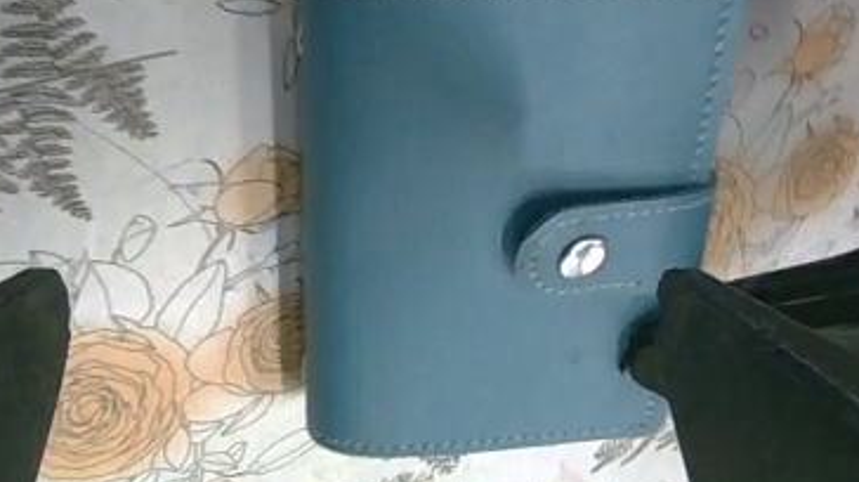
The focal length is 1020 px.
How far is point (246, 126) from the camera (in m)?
0.19
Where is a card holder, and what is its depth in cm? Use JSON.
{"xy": [517, 55], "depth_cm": 16.7}
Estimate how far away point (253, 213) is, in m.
0.20
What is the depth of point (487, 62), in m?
0.17
